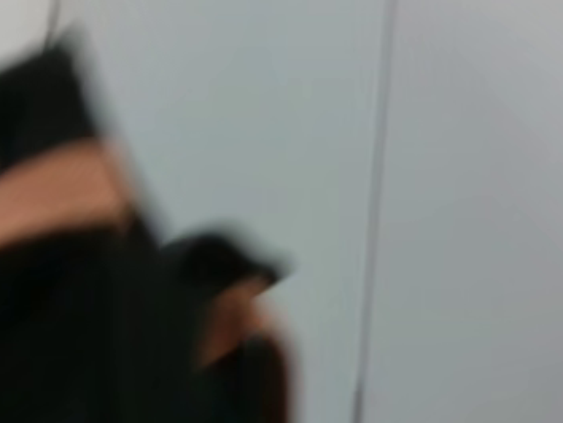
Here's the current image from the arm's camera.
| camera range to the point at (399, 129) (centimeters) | 65.0 |
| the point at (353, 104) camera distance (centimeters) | 68.4 |
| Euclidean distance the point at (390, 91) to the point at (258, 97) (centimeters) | 13.6 |
